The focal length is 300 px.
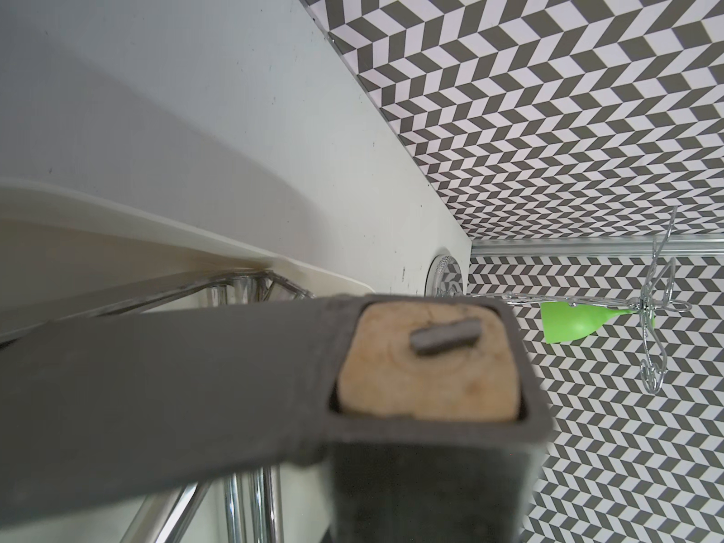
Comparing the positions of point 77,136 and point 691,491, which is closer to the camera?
point 77,136

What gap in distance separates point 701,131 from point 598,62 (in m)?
0.174

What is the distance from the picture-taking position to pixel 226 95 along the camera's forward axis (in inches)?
10.10

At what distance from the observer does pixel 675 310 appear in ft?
1.732

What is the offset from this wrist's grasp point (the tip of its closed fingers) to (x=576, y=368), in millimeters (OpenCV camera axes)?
(469, 146, 522)

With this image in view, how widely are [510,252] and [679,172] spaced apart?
36.7cm

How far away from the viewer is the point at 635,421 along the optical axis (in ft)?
1.757

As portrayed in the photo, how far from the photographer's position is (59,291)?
17.8cm

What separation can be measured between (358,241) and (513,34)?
0.842ft

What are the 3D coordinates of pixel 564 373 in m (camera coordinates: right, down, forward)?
(0.462, 0.216, 0.625)

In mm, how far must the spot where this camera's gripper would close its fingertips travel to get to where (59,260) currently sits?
196

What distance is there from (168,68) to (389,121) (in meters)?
0.270

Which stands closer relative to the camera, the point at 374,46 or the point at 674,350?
the point at 374,46

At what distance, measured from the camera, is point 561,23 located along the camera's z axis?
264mm

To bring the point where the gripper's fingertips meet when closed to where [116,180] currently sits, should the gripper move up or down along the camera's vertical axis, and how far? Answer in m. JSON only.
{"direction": "up", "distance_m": 0.104}

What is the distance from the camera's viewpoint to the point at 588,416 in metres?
0.587

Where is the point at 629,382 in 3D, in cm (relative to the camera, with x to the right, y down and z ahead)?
(55.7, 21.4, 55.3)

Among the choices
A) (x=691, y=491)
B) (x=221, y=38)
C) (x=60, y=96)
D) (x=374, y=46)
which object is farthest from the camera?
(x=691, y=491)

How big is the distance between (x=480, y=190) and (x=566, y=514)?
680mm

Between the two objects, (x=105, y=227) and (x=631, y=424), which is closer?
(x=105, y=227)

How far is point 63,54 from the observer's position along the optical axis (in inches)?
7.26

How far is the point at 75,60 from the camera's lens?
7.40 inches

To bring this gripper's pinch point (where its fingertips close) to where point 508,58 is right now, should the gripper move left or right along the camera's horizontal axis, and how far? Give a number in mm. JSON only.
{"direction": "right", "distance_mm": 139}

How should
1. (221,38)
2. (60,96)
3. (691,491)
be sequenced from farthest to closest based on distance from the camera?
(691,491) → (221,38) → (60,96)

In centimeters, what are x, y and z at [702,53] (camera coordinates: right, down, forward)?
(31.1, -18.8, 24.9)

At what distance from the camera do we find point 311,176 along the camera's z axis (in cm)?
33.0

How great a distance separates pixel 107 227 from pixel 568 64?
1.324 ft
